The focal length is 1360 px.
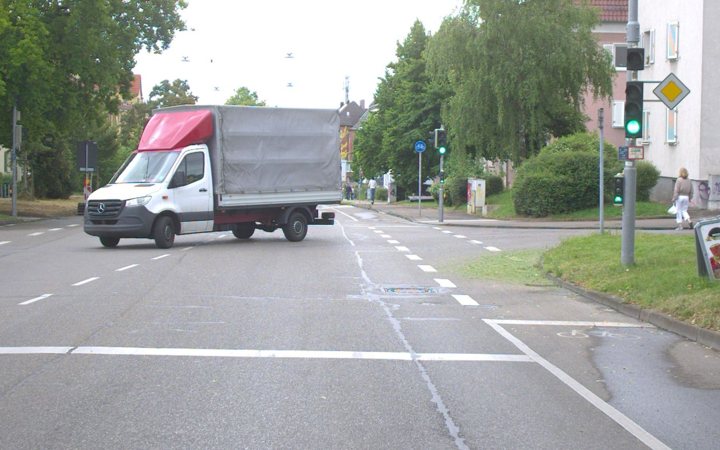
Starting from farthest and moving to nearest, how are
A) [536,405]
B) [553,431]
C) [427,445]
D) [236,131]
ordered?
[236,131], [536,405], [553,431], [427,445]

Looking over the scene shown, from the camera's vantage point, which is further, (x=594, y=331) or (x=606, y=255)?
(x=606, y=255)

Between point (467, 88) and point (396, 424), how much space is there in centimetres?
5498

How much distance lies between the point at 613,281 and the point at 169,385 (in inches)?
431

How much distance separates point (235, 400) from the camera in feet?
32.1

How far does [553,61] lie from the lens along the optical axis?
53841 millimetres

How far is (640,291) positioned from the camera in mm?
18684

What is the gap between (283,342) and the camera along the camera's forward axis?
13.5 metres

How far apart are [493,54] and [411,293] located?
1410 inches

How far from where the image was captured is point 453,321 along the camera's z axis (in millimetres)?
15951

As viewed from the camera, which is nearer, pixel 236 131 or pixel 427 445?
pixel 427 445

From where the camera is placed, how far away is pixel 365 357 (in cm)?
1240

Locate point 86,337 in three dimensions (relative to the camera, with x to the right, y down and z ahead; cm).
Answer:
(-272, 111, 1351)

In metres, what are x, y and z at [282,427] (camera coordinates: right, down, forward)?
(-0.50, 1.30, 8.77)

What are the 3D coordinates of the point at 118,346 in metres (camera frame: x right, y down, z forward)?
(-2.28, 1.14, 12.81)

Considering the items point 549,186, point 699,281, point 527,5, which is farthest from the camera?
point 527,5

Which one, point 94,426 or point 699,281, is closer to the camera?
point 94,426

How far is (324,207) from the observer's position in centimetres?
3323

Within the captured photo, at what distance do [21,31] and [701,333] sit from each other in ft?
118

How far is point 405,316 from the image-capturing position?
16349 mm

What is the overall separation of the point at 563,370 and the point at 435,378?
4.51 ft

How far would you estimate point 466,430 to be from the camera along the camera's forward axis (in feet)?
29.1

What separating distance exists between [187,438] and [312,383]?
2567 mm
